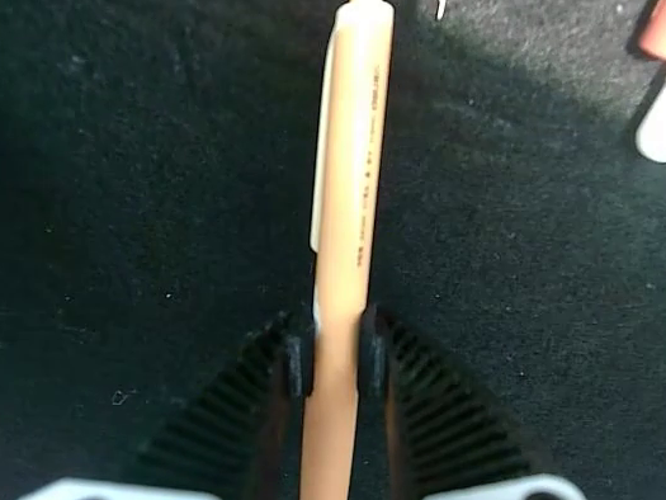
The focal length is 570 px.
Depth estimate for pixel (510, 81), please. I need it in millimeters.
Its depth is about 125 millimeters.

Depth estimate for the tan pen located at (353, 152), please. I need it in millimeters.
Its depth is about 120 millimeters.

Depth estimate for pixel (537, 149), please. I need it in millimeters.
Its depth is about 133 millimeters.

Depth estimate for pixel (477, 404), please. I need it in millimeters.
Its depth is about 99 millimeters.

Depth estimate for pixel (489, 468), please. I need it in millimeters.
Its depth is about 85 millimeters.

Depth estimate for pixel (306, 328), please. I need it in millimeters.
Its depth is about 126 millimeters.

